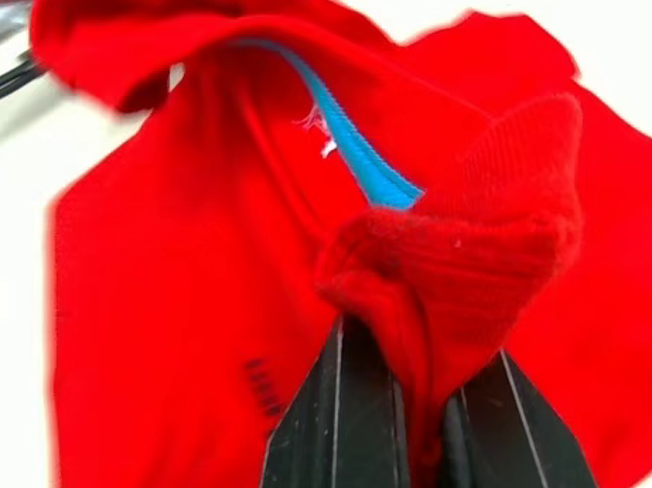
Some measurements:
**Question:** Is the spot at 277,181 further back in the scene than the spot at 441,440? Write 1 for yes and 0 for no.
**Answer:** 1

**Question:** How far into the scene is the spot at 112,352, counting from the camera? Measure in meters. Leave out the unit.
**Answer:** 0.189

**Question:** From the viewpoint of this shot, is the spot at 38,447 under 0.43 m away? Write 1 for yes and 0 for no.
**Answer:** 1

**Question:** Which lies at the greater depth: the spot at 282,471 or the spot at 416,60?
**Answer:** spot at 416,60

